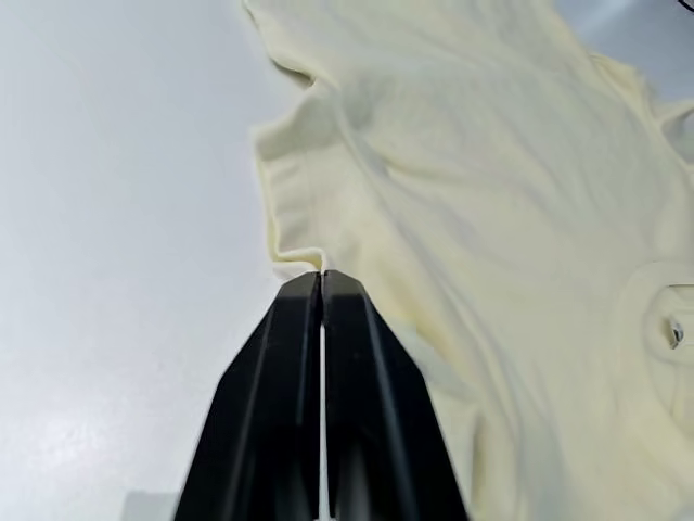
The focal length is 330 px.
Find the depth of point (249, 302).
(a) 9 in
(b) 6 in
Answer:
b
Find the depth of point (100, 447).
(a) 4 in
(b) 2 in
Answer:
a
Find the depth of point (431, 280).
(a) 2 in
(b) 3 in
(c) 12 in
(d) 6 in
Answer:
d
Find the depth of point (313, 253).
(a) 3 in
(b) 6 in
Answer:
b
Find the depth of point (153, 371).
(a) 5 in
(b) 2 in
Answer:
a
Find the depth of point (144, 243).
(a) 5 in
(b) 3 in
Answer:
a
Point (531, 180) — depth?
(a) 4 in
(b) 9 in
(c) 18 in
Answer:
b
